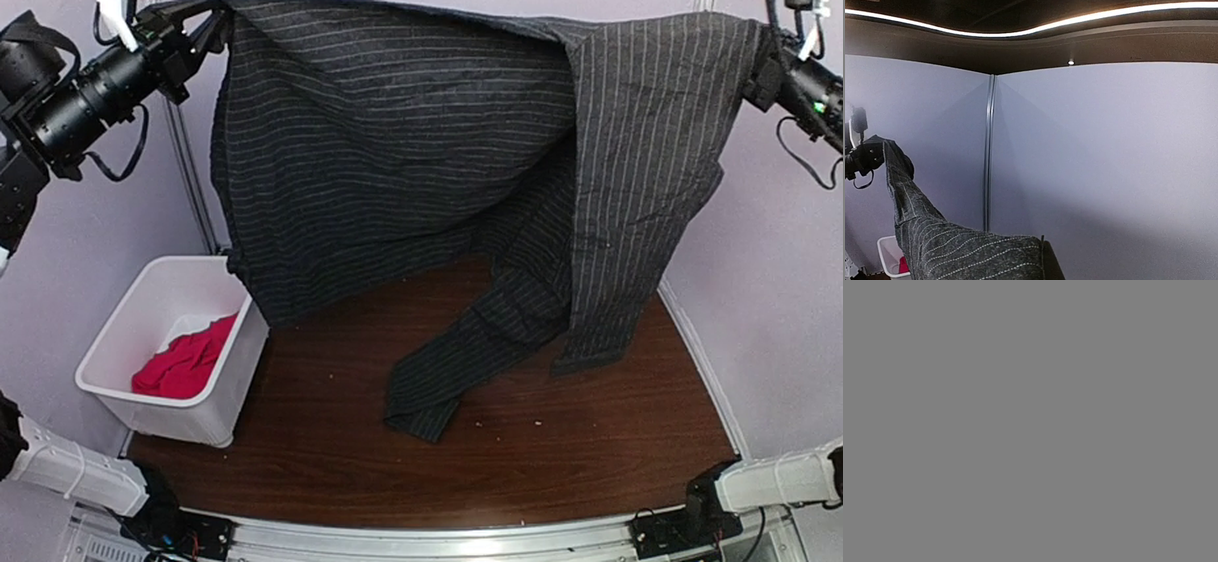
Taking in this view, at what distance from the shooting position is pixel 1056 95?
82.0 cm

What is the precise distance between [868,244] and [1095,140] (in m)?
1.076

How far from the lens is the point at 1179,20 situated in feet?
4.408

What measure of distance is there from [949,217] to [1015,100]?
0.689 m

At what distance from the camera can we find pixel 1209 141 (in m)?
0.449

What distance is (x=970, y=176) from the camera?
3.535ft

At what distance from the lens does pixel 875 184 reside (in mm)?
707

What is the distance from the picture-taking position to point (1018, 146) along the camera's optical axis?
971 millimetres

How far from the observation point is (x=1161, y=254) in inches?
20.81

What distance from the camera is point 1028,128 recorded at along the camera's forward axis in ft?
3.041

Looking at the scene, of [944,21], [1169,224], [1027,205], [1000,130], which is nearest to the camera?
[1169,224]

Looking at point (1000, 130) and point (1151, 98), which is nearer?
point (1151, 98)

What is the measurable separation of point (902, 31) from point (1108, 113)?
88.04 inches

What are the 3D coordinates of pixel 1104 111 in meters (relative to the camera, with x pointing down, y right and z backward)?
(-0.097, 0.247, -0.686)

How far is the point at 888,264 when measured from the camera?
650 millimetres

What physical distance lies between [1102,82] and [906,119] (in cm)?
79.2

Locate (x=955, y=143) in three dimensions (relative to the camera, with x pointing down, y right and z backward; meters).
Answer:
(0.016, -0.370, -0.988)

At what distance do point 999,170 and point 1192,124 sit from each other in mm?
879

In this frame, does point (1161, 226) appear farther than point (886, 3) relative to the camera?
No

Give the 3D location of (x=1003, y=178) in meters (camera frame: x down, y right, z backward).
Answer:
(0.192, -0.142, -1.053)

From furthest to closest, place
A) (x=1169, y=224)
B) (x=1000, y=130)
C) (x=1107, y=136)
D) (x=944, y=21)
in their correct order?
1. (x=944, y=21)
2. (x=1000, y=130)
3. (x=1107, y=136)
4. (x=1169, y=224)

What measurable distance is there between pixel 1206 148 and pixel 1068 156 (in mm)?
490

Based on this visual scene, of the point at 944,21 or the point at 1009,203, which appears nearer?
the point at 1009,203
